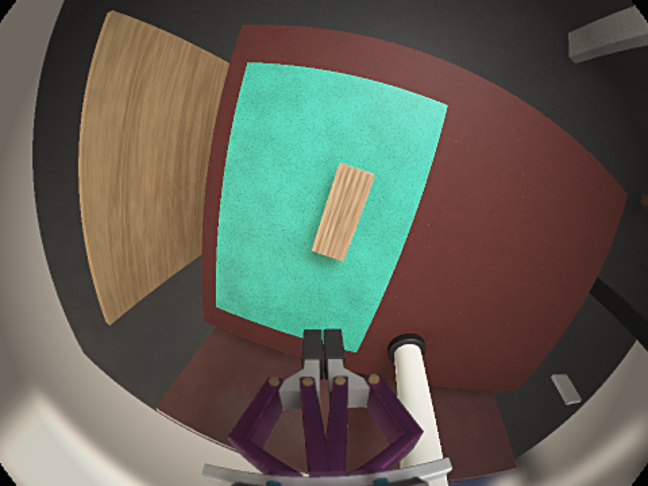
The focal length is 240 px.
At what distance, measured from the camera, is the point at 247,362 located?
0.635 m

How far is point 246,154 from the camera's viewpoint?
41.6 cm

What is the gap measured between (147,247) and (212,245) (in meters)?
0.277

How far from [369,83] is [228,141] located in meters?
0.277

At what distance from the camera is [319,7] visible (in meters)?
0.815

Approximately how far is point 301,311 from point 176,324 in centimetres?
180.0

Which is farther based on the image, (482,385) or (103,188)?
(482,385)

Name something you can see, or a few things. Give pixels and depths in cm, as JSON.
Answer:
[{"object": "block", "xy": [342, 211], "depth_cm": 38.3}]

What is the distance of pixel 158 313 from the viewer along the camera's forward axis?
68.42 inches

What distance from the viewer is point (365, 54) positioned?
1.063ft

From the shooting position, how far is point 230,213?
1.521ft

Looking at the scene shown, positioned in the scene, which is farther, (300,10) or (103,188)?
(300,10)

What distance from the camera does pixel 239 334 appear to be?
1.921ft

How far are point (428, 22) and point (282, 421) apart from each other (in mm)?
1670

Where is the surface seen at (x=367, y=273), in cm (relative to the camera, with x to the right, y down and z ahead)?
(8.5, 5.9, 46.3)

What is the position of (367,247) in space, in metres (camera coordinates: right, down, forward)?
(0.081, 0.009, 0.444)

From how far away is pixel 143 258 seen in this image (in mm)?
570

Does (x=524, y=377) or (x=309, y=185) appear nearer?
(x=309, y=185)
